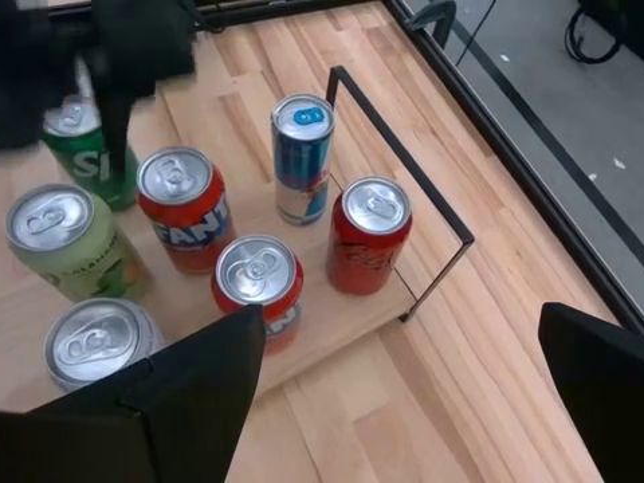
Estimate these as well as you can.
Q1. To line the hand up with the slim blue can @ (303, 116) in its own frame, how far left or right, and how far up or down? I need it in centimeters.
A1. The in-plane displacement from the gripper axis to the slim blue can @ (303, 116) amounts to 6.4 cm to the left and 2.8 cm up.

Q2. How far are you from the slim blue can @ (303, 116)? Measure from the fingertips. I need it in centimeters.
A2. The fingertips are 28.8 cm from the slim blue can @ (303, 116).

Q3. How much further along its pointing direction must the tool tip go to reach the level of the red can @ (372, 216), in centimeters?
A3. Around 22.9 cm forward.

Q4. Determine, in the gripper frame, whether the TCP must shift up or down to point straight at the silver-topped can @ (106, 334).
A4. For pointing at the silver-topped can @ (106, 334), the required vertical shift in the tool frame is down.

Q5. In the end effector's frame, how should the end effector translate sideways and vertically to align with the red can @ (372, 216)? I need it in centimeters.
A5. The alignment correction needed for the red can @ (372, 216) in the tool frame is 0.7 cm to the left and 4.4 cm down.

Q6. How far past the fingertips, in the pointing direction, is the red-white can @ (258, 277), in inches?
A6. 7.0 in from the fingertips.

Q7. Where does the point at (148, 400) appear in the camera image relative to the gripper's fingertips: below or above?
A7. The point at (148, 400) appears below the gripper's fingertips in the camera image.

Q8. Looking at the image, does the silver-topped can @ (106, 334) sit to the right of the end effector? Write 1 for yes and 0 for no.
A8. 0

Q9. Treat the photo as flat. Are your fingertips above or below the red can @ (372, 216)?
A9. The fingertips appear below the red can @ (372, 216) in the photo.

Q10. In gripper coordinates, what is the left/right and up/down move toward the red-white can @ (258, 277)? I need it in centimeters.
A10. Aligning the claw with the red-white can @ (258, 277) in gripper coordinates takes 8.6 cm to the left and 7.2 cm down.

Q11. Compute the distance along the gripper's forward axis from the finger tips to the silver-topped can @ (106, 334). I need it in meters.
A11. About 0.136 m along the axis.

